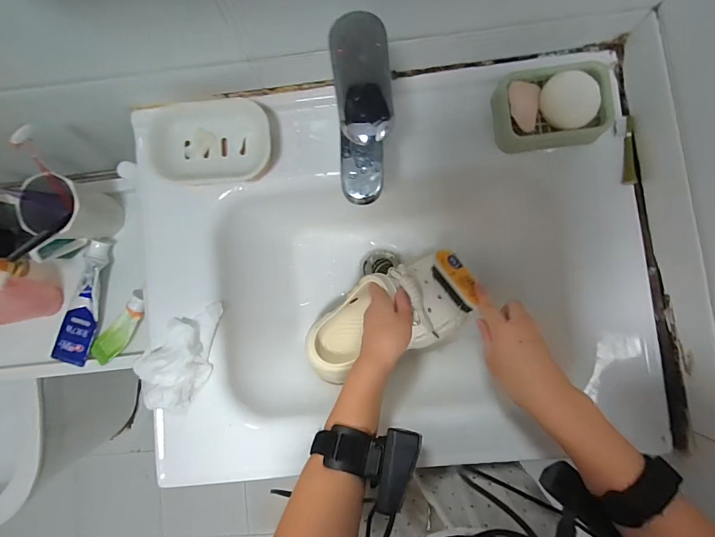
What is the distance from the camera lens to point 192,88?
54.5cm

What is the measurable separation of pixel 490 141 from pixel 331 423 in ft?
1.251

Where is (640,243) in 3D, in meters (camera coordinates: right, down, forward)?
(0.333, -0.029, 0.434)

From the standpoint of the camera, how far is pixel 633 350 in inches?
17.30

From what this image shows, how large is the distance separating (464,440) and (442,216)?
1.007 feet

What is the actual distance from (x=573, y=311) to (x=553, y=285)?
0.038 metres

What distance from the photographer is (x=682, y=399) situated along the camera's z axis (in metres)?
0.408

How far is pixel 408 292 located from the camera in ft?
1.515

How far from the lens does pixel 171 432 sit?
45.7 centimetres

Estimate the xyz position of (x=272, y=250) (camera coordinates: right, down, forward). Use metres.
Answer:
(-0.124, -0.027, 0.540)

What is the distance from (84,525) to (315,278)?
1.389 m

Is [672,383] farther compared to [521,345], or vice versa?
[672,383]

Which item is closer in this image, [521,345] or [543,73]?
[521,345]

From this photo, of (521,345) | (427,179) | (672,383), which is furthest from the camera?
(427,179)

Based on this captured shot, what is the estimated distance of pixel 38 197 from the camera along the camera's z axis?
1.654 ft

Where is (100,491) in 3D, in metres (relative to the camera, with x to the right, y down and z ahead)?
(-0.887, 0.770, 1.277)

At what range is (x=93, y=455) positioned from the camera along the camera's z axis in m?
1.274

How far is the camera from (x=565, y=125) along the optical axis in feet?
1.399

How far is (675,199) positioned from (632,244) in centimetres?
6.9

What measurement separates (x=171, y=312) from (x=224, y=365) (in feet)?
0.318

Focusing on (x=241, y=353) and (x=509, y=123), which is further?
(x=241, y=353)

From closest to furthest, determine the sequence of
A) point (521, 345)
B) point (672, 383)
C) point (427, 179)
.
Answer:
1. point (521, 345)
2. point (672, 383)
3. point (427, 179)

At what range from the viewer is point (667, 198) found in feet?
1.303
